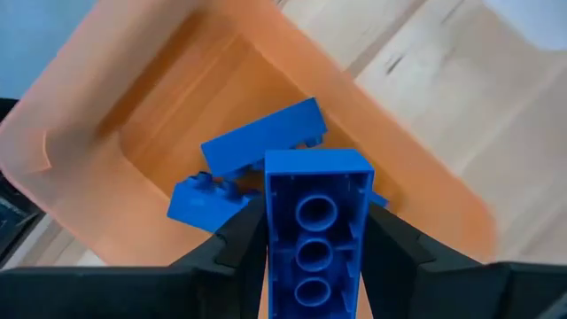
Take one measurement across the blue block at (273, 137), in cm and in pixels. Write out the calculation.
Actual span ~ 6.3 cm
Edges: (209, 165), (322, 117)
Span in the image = sqrt((322 - 209)**2 + (165 - 117)**2) = 123 px
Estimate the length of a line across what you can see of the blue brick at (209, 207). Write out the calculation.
Actual span ~ 2.6 cm
Edges: (202, 228), (219, 183)
Span in the image = sqrt((219 - 202)**2 + (228 - 183)**2) = 48 px
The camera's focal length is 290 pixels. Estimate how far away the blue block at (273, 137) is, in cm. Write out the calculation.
Depth = focal length * actual span / span in the image = 290 * 6.3 / 123 = 14.9 cm
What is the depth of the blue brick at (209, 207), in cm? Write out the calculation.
Depth = focal length * actual span / span in the image = 290 * 2.6 / 48 = 15.7 cm
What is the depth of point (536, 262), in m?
0.18
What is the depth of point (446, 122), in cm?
17.3
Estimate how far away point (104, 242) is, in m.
0.13
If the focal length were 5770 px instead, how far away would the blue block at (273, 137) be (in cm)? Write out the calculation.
Depth = focal length * actual span / span in the image = 5770 * 6.3 / 123 = 295.5 cm
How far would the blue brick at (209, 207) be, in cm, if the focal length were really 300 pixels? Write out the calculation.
Depth = focal length * actual span / span in the image = 300 * 2.6 / 48 = 16.2 cm
